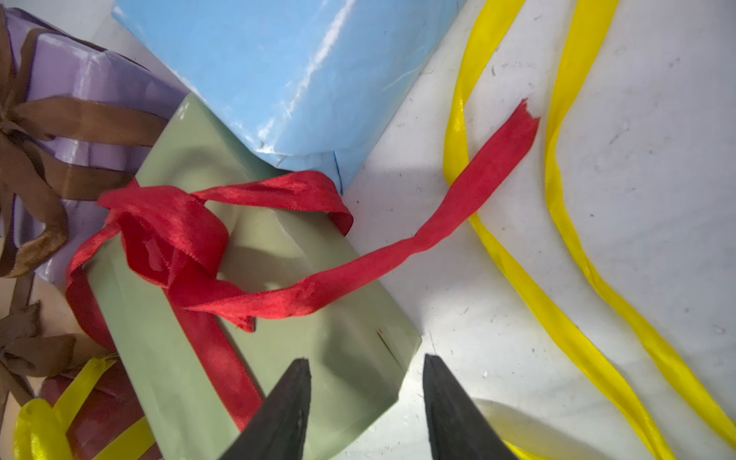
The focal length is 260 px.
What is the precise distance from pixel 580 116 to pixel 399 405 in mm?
180

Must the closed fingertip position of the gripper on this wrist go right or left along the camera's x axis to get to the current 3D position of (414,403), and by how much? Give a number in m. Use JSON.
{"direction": "right", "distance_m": 0.031}

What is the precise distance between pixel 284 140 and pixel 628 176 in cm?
15.8

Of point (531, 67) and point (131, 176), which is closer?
point (531, 67)

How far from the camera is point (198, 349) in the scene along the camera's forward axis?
0.409 feet

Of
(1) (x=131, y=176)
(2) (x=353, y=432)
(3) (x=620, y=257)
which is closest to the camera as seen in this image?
(2) (x=353, y=432)

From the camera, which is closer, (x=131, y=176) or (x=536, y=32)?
(x=536, y=32)

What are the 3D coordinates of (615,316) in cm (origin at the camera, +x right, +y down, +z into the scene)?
(12.1, 4.1, 12.3)

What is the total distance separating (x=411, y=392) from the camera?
0.516 feet

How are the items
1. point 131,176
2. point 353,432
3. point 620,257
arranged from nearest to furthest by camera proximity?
point 353,432, point 620,257, point 131,176

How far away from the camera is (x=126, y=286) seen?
146 millimetres

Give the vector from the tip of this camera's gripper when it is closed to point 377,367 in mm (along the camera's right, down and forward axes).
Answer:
(5, 2, 7)

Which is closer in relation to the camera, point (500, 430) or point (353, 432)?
point (353, 432)

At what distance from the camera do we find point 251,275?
116 millimetres

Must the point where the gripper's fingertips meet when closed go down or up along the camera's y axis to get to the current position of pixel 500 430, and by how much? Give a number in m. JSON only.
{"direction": "down", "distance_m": 0.054}

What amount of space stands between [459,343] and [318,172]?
119 millimetres

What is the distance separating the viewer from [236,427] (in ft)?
0.378

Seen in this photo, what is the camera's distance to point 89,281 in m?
0.158

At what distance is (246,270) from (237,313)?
2.3 cm

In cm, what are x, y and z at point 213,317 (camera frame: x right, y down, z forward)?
(-7.1, 4.1, 12.3)

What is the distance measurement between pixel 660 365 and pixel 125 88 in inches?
12.12

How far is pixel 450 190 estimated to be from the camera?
0.146 metres

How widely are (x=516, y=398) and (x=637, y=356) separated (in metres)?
0.057

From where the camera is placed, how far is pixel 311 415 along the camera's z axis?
10.3cm

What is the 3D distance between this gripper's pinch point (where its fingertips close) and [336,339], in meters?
0.016

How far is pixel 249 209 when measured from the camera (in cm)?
11.8

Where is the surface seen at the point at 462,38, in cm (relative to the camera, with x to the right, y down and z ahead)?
(5.7, -9.9, 14.7)
